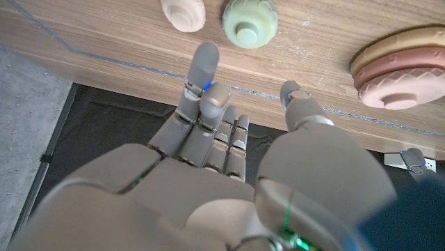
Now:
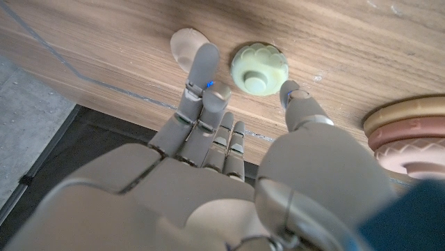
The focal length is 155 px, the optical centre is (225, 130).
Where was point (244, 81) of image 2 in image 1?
[236, 34]
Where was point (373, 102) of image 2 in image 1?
[359, 42]
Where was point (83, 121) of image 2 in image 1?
[84, 99]
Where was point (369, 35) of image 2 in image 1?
out of view
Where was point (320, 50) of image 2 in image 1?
out of view
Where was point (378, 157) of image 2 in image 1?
[360, 95]
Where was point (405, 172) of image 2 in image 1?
[382, 106]
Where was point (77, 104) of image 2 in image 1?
[74, 83]
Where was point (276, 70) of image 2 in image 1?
[265, 18]
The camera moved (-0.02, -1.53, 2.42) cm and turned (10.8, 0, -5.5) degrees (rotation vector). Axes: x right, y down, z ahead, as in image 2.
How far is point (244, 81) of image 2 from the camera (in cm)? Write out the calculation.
Match in image 1: (236, 34)
Lens distortion: small, but non-square pixels can throw off triangulation
Estimated depth ≈ 17.1 cm
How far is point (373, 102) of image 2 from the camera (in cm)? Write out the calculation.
Match in image 1: (359, 42)
Lens distortion: small, but non-square pixels can throw off triangulation
Estimated depth ≈ 17.5 cm
